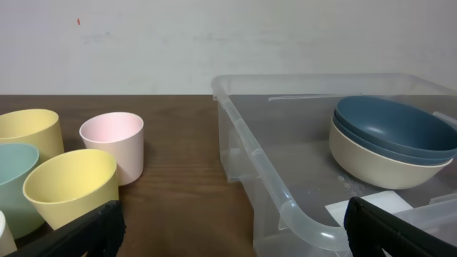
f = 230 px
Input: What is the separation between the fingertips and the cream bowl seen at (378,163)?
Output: 294 millimetres
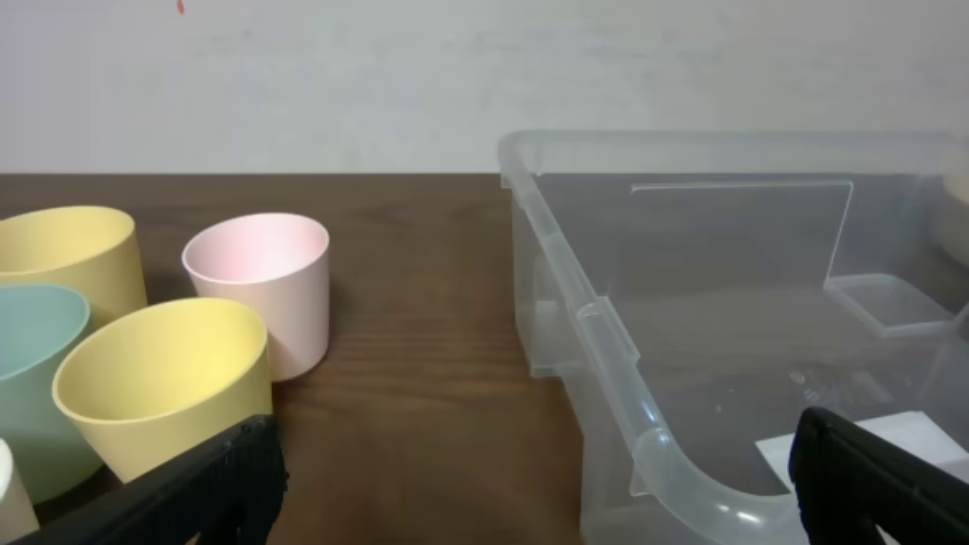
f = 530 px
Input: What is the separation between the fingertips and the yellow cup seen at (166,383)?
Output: 247 millimetres
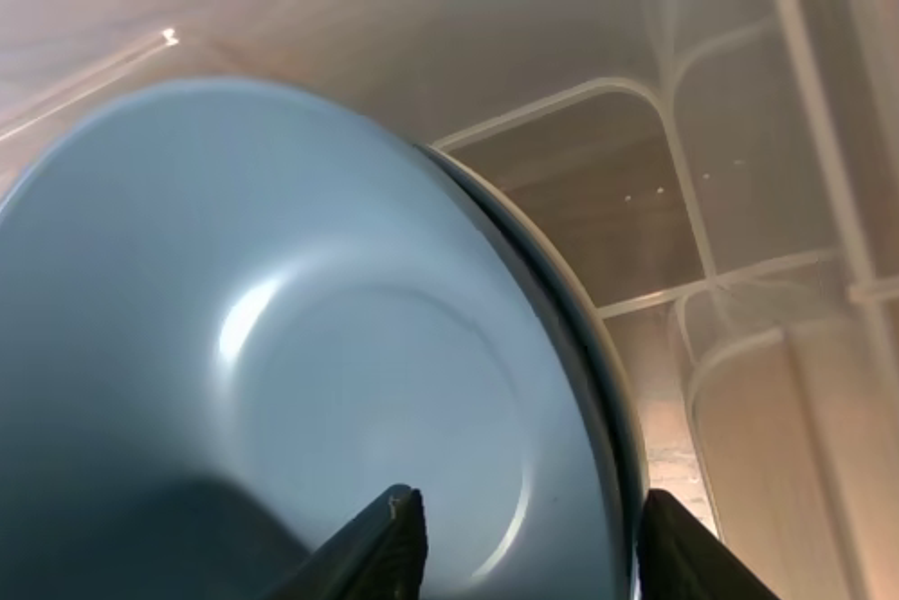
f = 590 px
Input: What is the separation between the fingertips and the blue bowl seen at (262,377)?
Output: 102 millimetres
